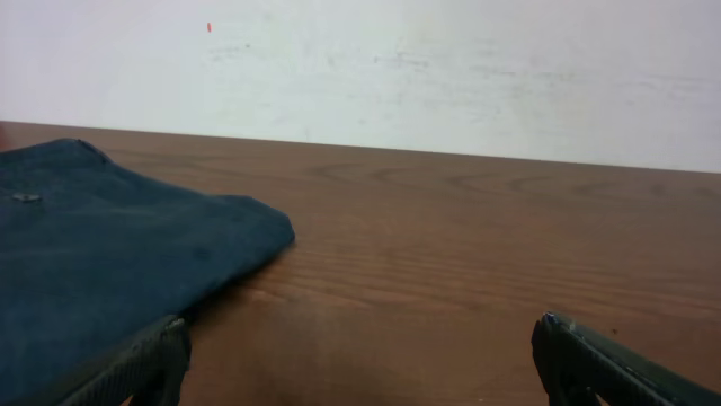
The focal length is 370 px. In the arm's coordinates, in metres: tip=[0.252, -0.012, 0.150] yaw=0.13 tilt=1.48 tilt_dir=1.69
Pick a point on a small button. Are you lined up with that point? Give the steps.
Small button: pixel (26, 199)
Going straight down, the gripper lands: below the image
Offset right in the image ≈ -0.260 m
Offset up in the image ≈ 0.185 m
Image right, in the arm's axes = (cos(yaw), sin(yaw)) = (cos(0.13), sin(0.13)) = (0.992, 0.130)
Image up, in the arm's axes = (-sin(yaw), cos(yaw)) = (-0.130, 0.992)
Move = offset right × image right + offset up × image up = -0.260 × (0.992, 0.130) + 0.185 × (-0.130, 0.992) = (-0.282, 0.150) m
Goal = tip + move = (0.252, -0.012) + (-0.282, 0.150) = (-0.030, 0.138) m
Distance to move = √((-0.282)² + 0.150²) = 0.319 m
Lined up (within 0.02 m)? 0.319 ≥ 0.02, so no
